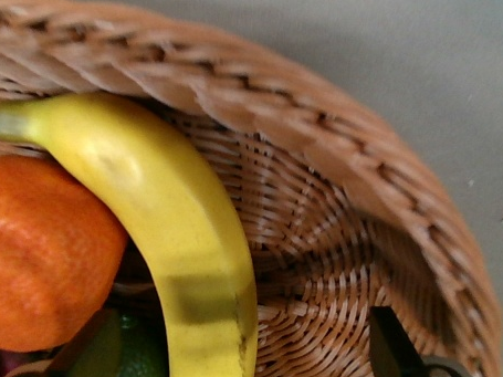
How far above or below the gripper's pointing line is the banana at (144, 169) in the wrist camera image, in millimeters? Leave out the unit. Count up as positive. +58
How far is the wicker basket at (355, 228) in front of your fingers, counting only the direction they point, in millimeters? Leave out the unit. 26
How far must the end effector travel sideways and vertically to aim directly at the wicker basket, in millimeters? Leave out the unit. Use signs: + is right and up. (+47, +27)
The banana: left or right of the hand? left
